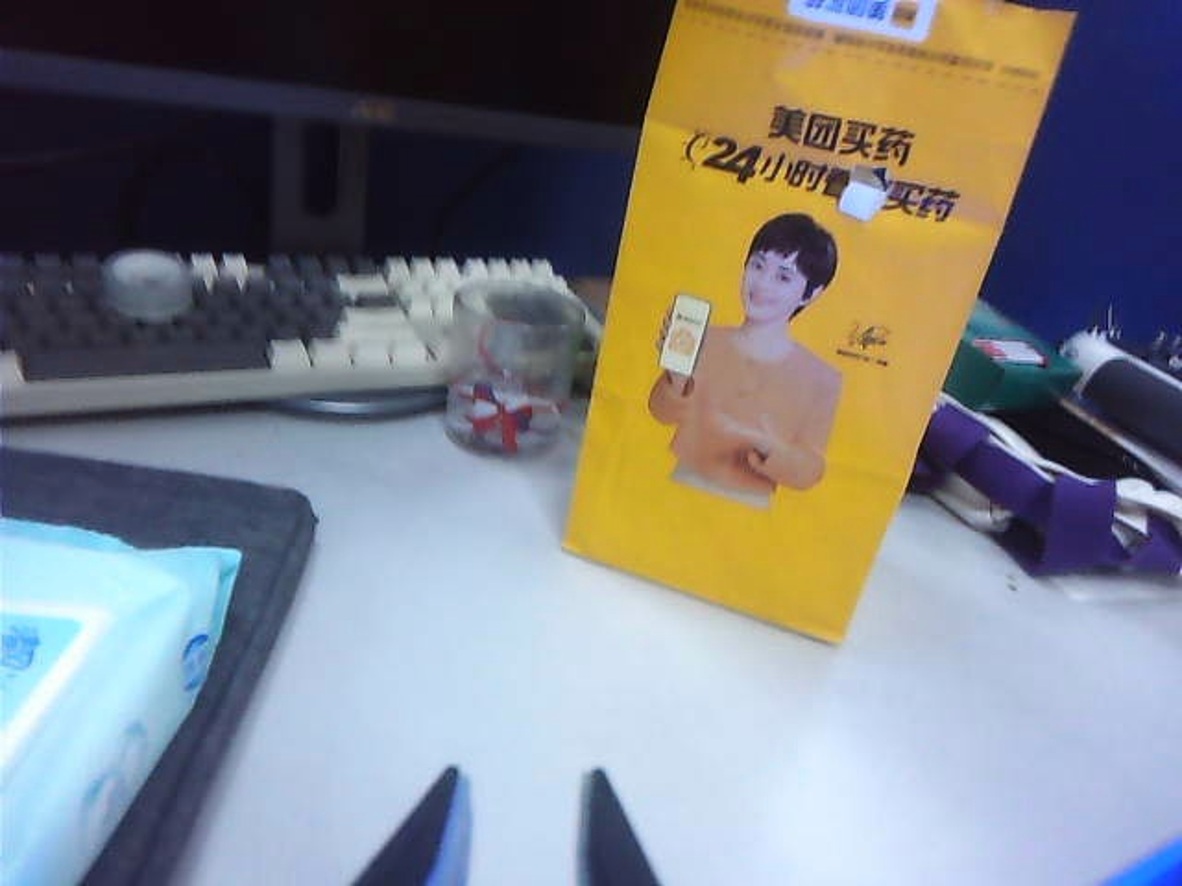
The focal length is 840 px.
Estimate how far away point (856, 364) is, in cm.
35.8
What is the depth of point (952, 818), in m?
0.33
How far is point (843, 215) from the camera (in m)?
0.34
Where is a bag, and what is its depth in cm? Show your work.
Location: (795, 333)
Opposite edges: (628, 217), (961, 333)
Size in the image = √((961 - 628)² + (333 - 217)²) = 353 px
Physical size ≈ 14.8 cm
Distance = focal length × physical size / size in the image = 840 × 14.8 / 353 = 35.2 cm
